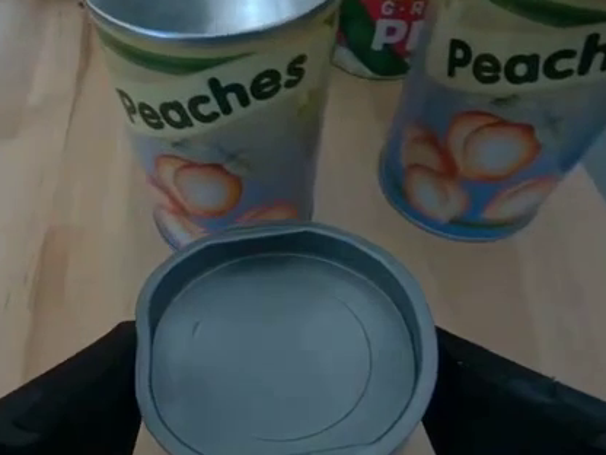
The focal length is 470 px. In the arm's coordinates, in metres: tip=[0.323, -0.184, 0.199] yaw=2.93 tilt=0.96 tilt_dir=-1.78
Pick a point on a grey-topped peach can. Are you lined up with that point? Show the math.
Grey-topped peach can: pixel (283, 366)
Where the gripper would land if lowered straight down: (286, 350)
Error right in the image: about -0.002 m
Error up in the image: about -0.009 m
Image right, in the arm's axes = (cos(yaw), sin(yaw)) = (cos(2.93), sin(2.93)) = (-0.978, 0.210)
Image up, in the arm's axes = (-sin(yaw), cos(yaw)) = (-0.210, -0.978)
Move = error right * image right + error up * image up = -0.002 * (-0.978, 0.210) + (-0.009) * (-0.210, -0.978) = (0.004, 0.008) m
New position = tip + move = (0.323, -0.184) + (0.004, 0.008) = (0.327, -0.176) m
Distance to move = sqrt(0.004^2 + 0.008^2) = 0.009 m
Lined up (within 0.02 m)? 0.009 < 0.02, so yes
